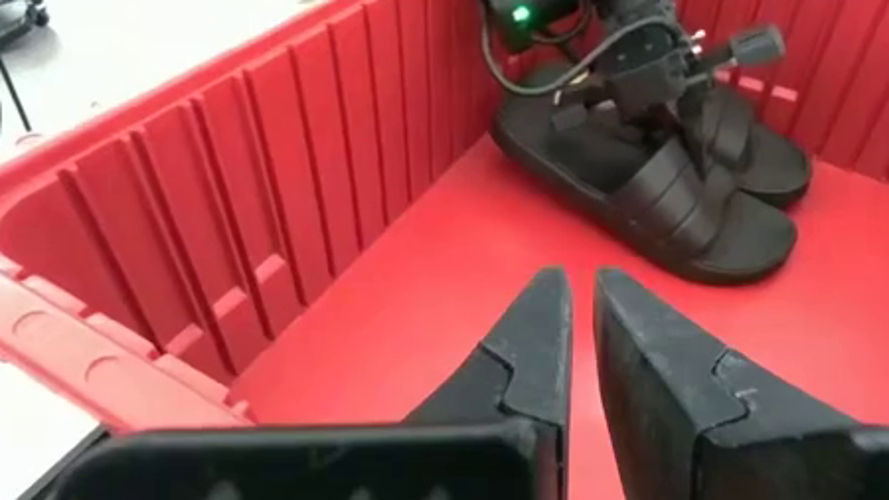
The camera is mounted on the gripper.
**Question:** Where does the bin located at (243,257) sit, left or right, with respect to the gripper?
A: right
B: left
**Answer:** B: left

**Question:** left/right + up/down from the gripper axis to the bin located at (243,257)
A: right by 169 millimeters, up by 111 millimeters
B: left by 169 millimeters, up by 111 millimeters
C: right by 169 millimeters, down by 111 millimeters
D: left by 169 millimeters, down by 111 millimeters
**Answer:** D: left by 169 millimeters, down by 111 millimeters

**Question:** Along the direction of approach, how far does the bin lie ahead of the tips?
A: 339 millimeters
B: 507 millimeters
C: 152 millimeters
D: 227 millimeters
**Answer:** D: 227 millimeters

